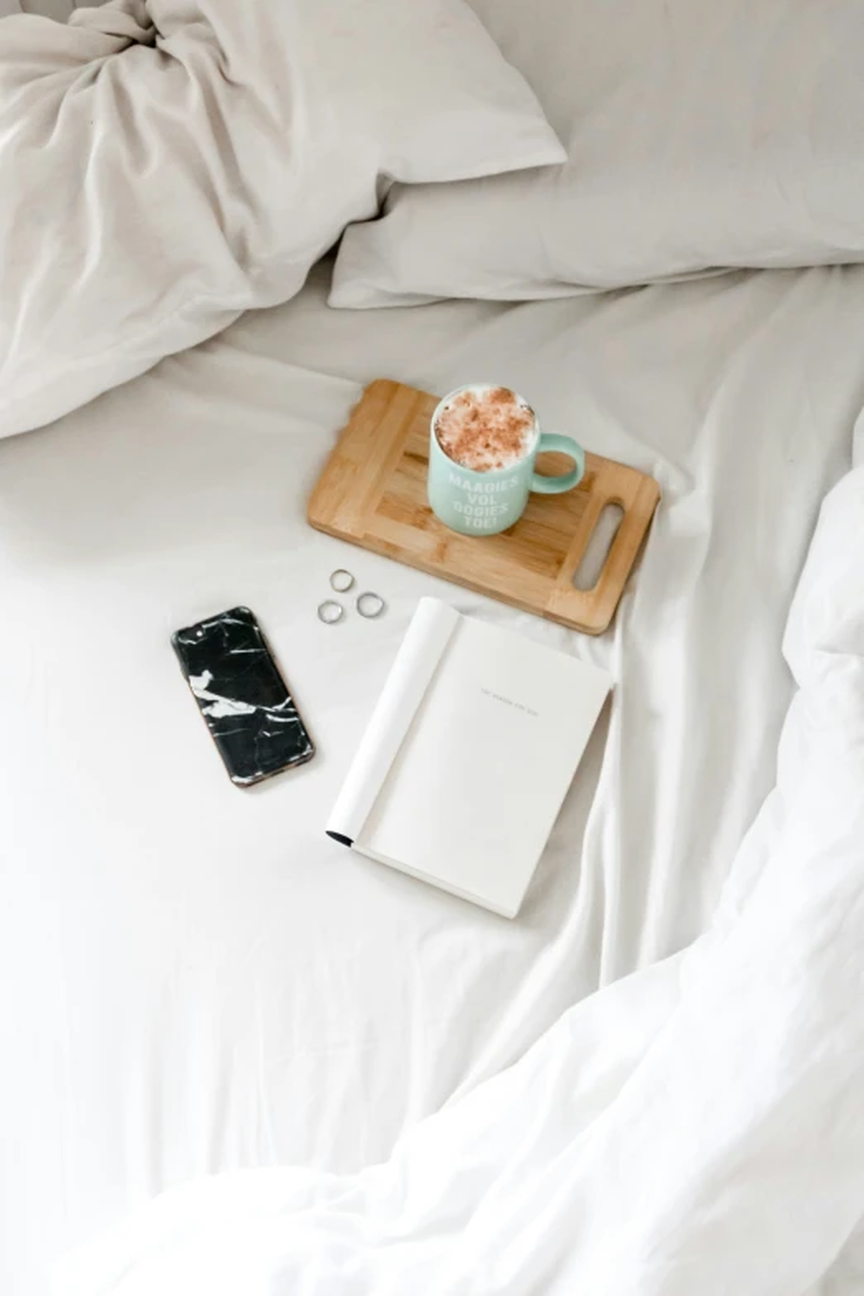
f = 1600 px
1. What's the distance to the tray handle hole from the camera position? Round it.
Maybe 1.3 m.
2. What's the distance to the hot chocolate from the camera position? Round it.
Maybe 1.3 m.
3. What's the distance to the mint green mug from the camera position? Round it.
Maybe 1.3 m.
4. What's the distance to the smartphone from the camera position? Round it.
Maybe 1.3 m.
5. What's the distance to the spot at pixel (631, 88) from the camera position? Round it.
Maybe 1.3 m.
6. What's the distance to the wooden serving tray from the camera position? Round it.
Maybe 1.3 m.
7. Can you measure the mint green mug at (497, 484) to the smartphone at (242, 697)? Round it.
Somewhere around 0.3 m.
